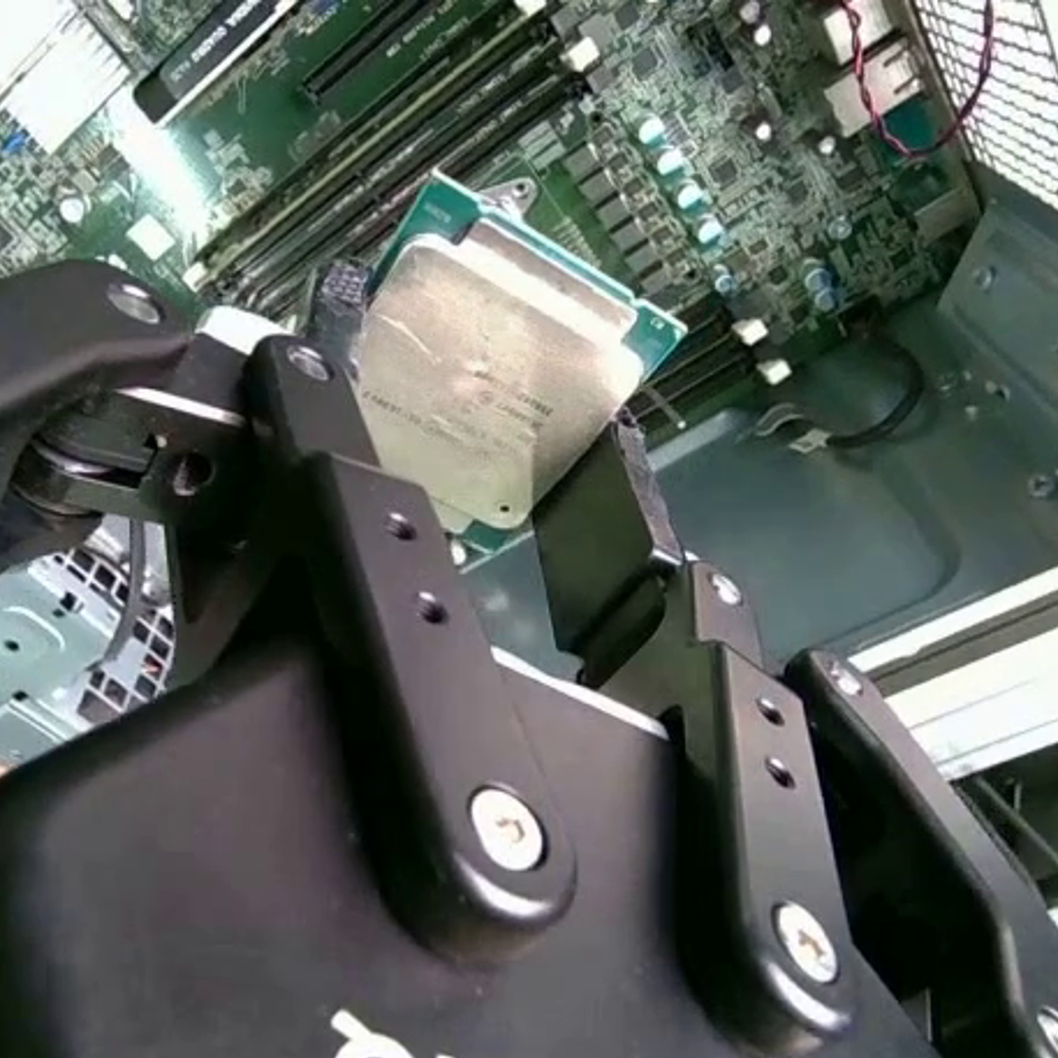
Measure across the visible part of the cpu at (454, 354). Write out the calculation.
True size ≈ 4.3 cm
Opposite edges: (368, 299), (590, 442)
Size in the image = sqrt((590 - 368)^2 + (442 - 299)^2) = 264 px
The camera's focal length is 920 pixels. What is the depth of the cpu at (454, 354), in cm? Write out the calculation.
Distance = focal length * true size / size in the image = 920 * 4.3 / 264 = 15.0 cm
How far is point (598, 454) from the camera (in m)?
0.152
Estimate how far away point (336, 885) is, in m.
0.064
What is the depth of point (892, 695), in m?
0.247
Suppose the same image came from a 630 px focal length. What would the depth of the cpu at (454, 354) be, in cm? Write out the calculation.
Distance = focal length * true size / size in the image = 630 * 4.3 / 264 = 10.3 cm
